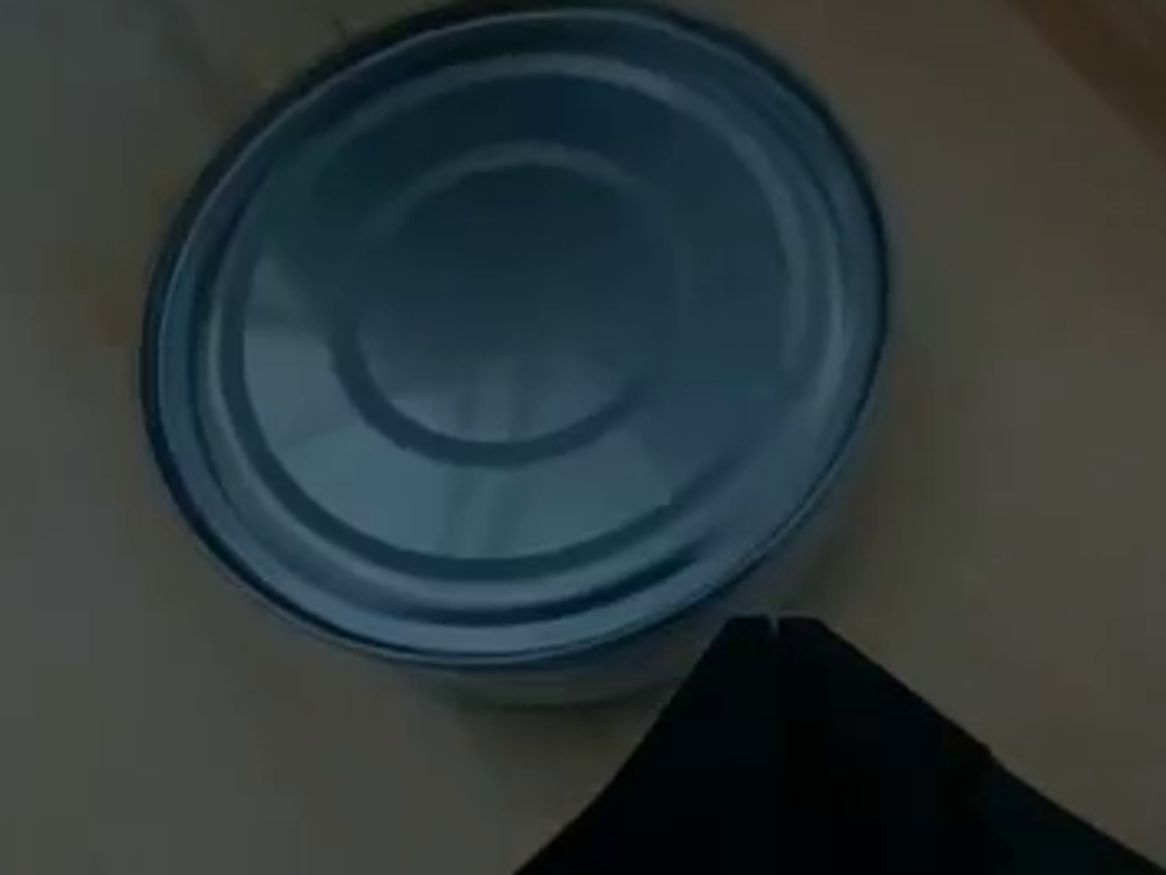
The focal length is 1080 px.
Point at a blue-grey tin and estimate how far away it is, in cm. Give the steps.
Location: (513, 338)
Edge pixels: (358, 646), (674, 14)
Apparent size = sqrt((674 - 358)**2 + (646 - 14)**2) = 707 px
Physical size ~ 8.0 cm
Depth = focal length * physical size / apparent size = 1080 * 8.0 / 707 = 12.2 cm
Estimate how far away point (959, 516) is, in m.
0.14
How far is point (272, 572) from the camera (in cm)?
11.2
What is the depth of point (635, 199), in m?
0.12
